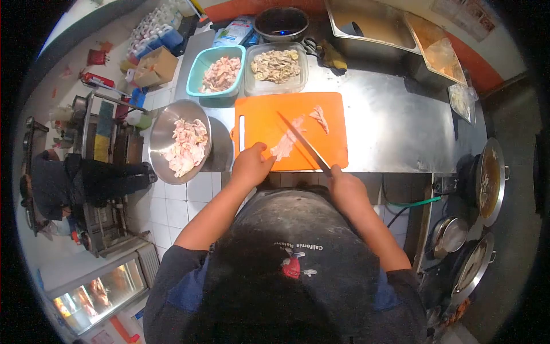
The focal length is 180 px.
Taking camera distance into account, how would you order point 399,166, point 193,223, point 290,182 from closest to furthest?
point 193,223 < point 399,166 < point 290,182

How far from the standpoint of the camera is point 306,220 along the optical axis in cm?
31.6

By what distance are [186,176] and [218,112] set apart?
9.79 inches

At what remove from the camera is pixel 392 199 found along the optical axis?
4.075 feet

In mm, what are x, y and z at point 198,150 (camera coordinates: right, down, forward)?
(-279, -78, 550)

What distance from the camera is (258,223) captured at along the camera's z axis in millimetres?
321

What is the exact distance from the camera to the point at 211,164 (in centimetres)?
57.7

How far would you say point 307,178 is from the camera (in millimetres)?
1325

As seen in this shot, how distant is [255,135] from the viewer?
53.4 centimetres

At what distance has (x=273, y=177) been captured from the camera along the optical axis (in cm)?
133.9

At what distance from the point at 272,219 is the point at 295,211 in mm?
52

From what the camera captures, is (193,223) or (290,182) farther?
(290,182)

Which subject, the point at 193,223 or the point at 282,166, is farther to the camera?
the point at 282,166

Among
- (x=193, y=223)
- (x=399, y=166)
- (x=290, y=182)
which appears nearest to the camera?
(x=193, y=223)

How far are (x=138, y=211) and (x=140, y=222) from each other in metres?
0.140

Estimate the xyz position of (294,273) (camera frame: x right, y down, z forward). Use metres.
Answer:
(0.019, 0.137, 0.211)

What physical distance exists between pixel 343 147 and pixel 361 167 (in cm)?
8.3

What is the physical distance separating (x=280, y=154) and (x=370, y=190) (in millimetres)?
1029

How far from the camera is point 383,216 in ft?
4.088

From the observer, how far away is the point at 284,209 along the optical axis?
356mm

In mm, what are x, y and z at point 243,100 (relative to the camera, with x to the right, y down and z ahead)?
(-121, -240, 538)

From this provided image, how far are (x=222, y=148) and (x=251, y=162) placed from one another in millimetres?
179

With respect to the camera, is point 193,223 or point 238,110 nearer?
point 193,223
